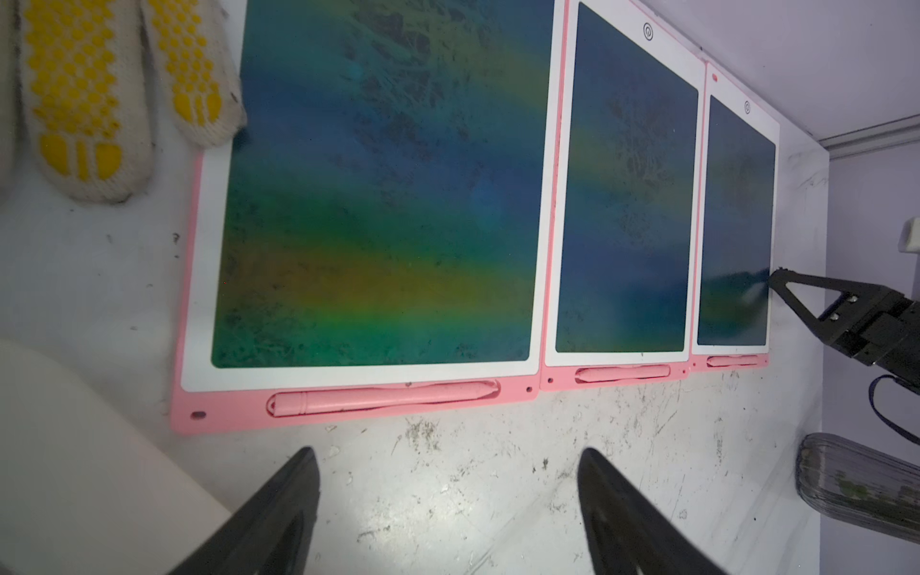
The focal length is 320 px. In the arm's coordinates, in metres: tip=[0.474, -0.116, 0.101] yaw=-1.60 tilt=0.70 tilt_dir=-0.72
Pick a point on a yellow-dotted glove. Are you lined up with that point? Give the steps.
Yellow-dotted glove: pixel (84, 98)
Spot straight below the gripper: (381, 398)
Offset right in the picture ≈ -0.106 m
Offset up in the picture ≈ 0.110 m
Picture right, in the arm's axes = (cos(yaw), sin(yaw)) = (cos(-1.60), sin(-1.60)) = (-0.029, -1.000)
Picture up, in the arm's axes = (-sin(yaw), cos(yaw)) = (1.000, -0.029)
Move = offset right × picture right + offset up × picture up = -0.106 × (-0.029, -1.000) + 0.110 × (1.000, -0.029) = (0.113, 0.103) m
New position = tip + move = (0.474, -0.116) + (0.113, 0.103) = (0.587, -0.013) m
Distance to move = √(0.113² + 0.103²) = 0.153 m
Lined up (within 0.02 m)? 0.153 ≥ 0.02, so no
